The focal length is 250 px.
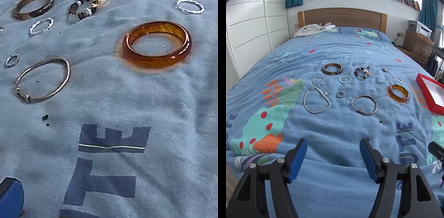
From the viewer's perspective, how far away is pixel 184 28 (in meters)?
0.27

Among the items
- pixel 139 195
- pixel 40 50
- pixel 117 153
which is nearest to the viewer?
pixel 139 195

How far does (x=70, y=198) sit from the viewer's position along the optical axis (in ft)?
0.62

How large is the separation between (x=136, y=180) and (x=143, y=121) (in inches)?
2.06

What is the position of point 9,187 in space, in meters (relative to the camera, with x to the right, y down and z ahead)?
(-0.042, 0.032, 0.097)

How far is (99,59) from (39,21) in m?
0.16

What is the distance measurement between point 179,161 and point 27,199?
127mm

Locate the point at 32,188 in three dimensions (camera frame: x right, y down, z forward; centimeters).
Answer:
(-6.5, 6.6, 19.9)

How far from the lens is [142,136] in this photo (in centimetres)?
20.6

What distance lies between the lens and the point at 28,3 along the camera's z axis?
1.373ft

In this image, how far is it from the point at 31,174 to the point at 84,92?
93 millimetres

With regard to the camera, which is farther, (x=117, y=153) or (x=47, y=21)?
(x=47, y=21)

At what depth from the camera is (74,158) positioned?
0.21 metres

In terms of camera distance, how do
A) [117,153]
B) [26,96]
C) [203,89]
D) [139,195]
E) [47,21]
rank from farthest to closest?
[47,21]
[26,96]
[203,89]
[117,153]
[139,195]

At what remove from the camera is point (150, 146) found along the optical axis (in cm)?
19.9

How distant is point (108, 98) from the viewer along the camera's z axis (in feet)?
0.77

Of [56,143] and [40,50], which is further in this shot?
[40,50]

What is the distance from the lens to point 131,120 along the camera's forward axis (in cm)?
21.7

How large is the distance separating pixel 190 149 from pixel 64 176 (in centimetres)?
10.4

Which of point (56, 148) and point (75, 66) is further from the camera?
point (75, 66)

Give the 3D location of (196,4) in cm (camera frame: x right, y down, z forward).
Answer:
(12.1, -14.9, 32.2)

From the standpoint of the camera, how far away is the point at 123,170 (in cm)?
19.3

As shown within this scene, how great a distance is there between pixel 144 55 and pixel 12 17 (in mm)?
267
